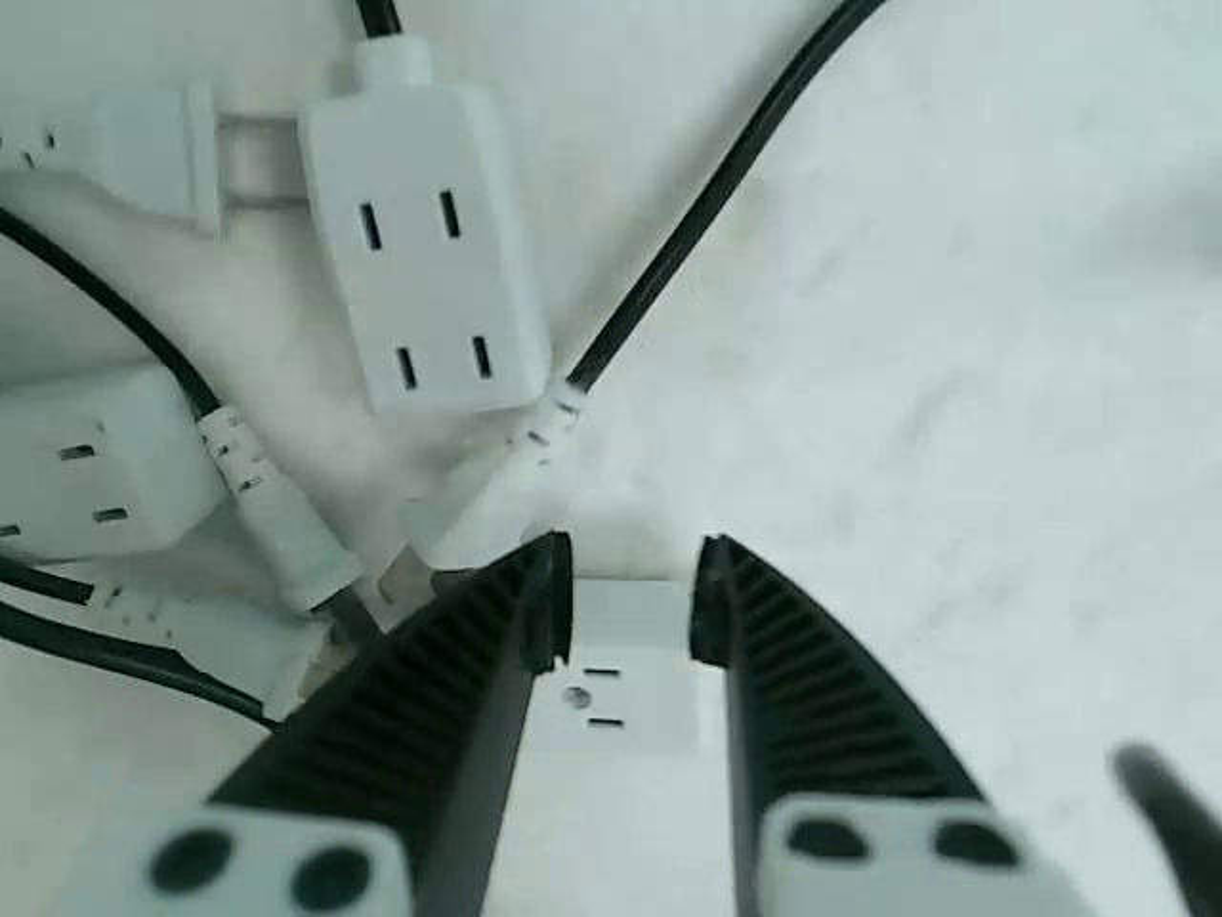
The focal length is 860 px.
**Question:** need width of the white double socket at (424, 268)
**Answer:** I'd say 2.8 cm.

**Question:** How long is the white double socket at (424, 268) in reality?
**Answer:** Around 5.2 cm long.

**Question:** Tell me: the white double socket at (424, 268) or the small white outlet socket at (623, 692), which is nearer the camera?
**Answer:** The white double socket is nearer.

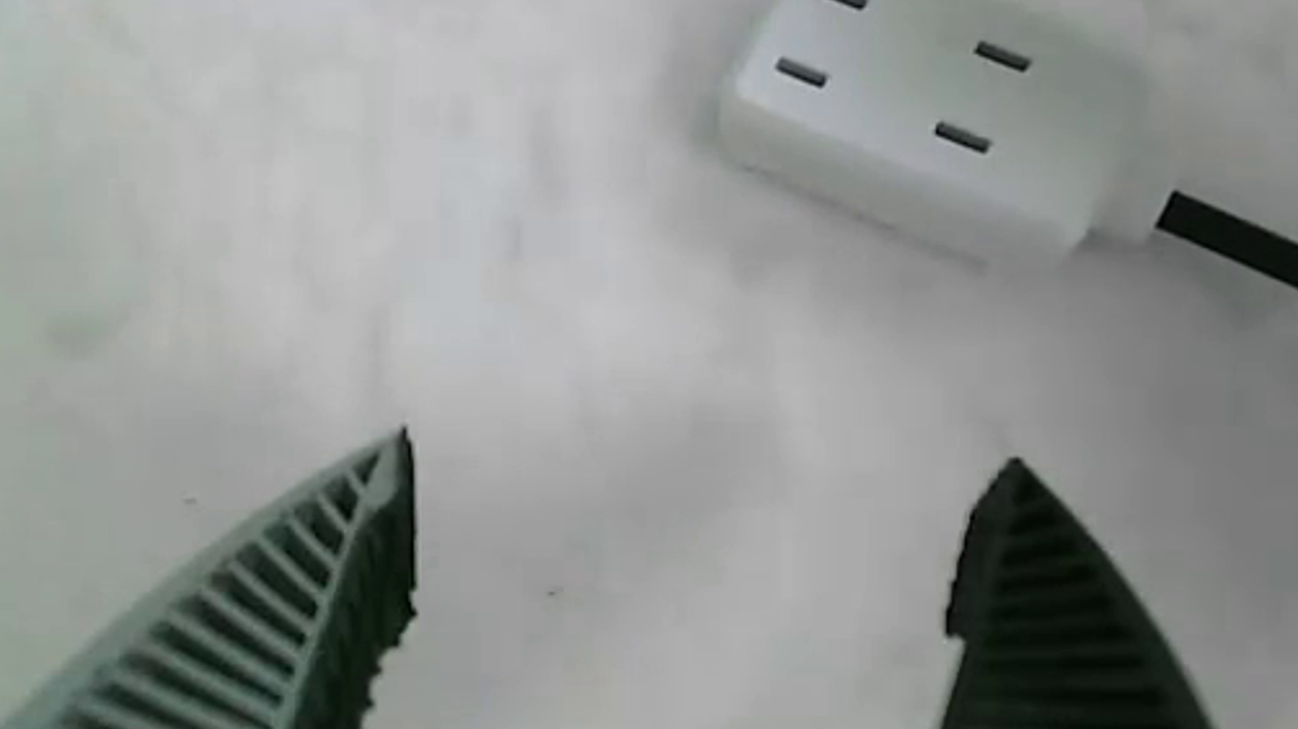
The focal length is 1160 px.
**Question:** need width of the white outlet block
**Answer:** I'd say 3.6 cm.

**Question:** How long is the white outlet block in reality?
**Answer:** Around 5.9 cm long.

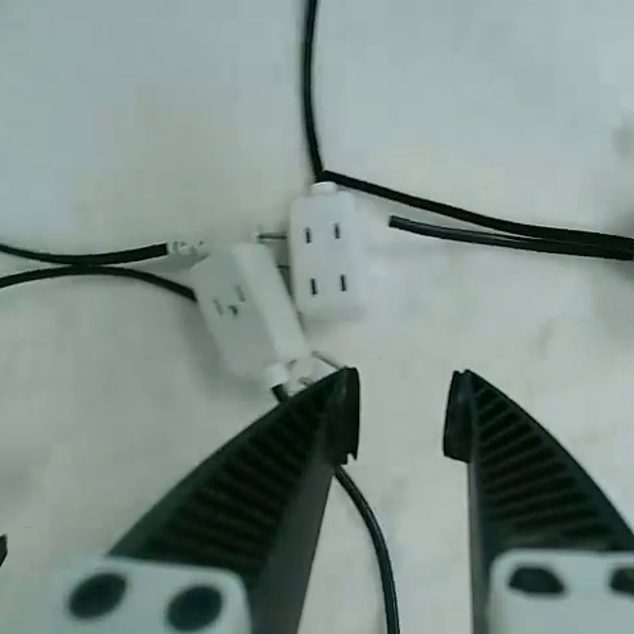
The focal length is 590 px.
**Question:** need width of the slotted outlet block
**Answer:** I'd say 2.9 cm.

